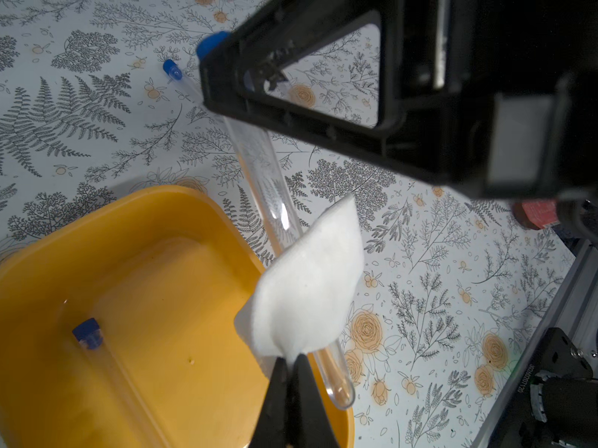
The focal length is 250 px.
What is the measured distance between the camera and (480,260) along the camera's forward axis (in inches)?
14.63

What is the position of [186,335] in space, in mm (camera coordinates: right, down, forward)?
(-101, 94, 221)

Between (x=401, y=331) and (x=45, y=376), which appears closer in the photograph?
(x=45, y=376)

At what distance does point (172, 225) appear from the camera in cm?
23.6

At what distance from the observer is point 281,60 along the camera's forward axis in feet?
0.28

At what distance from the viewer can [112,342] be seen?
20.2cm

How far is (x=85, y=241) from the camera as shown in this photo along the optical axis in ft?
0.58

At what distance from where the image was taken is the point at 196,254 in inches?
9.66

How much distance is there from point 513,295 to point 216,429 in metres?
0.41

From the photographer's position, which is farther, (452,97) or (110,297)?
(110,297)

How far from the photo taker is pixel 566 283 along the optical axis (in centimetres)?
41.5

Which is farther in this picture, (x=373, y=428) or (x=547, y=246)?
(x=547, y=246)

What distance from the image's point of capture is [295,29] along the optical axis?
0.240 feet

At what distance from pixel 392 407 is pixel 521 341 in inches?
8.54

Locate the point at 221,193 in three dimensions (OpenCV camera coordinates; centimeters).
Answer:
(-8.7, -3.1, 27.8)

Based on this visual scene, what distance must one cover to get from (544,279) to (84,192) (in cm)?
61.5

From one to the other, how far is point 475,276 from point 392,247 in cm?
13.2
